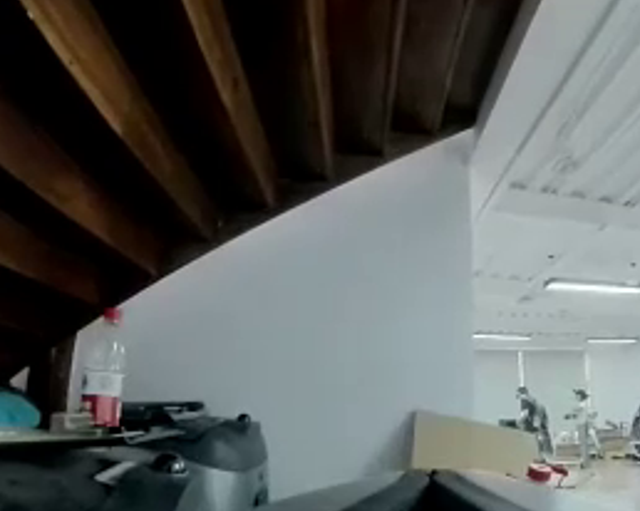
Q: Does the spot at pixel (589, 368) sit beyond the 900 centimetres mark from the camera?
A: nope
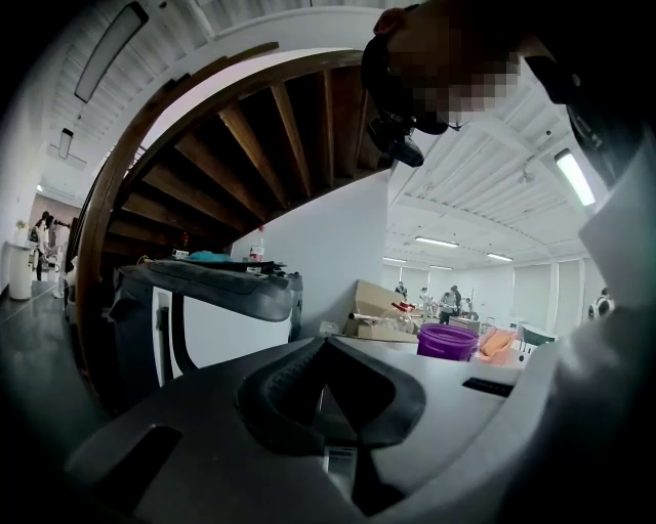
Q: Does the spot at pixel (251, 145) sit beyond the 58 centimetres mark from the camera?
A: yep
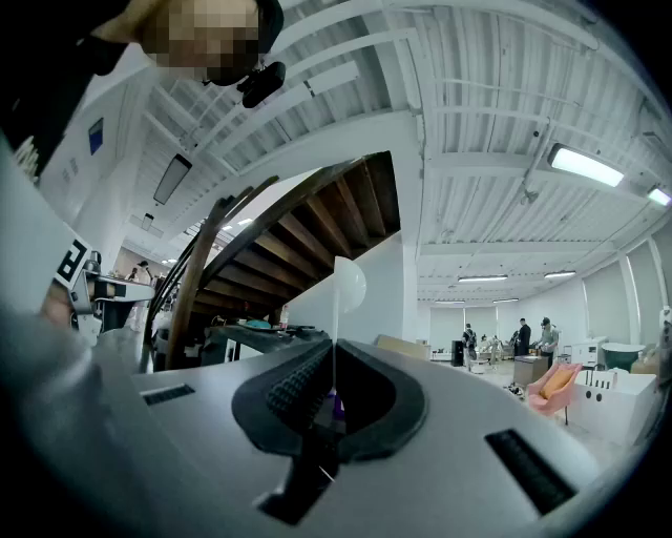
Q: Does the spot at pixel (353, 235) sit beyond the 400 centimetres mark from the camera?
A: nope
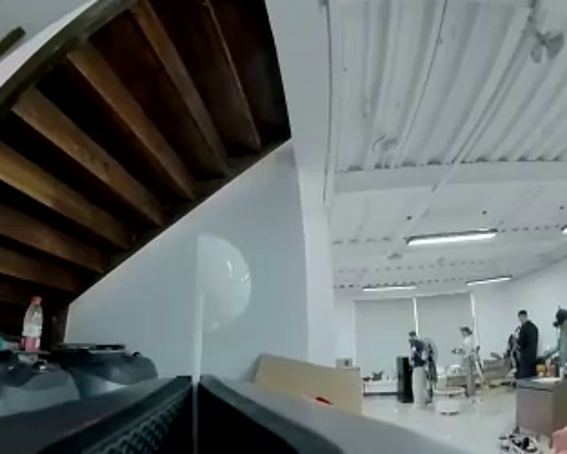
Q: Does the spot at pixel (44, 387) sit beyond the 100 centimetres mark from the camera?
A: nope
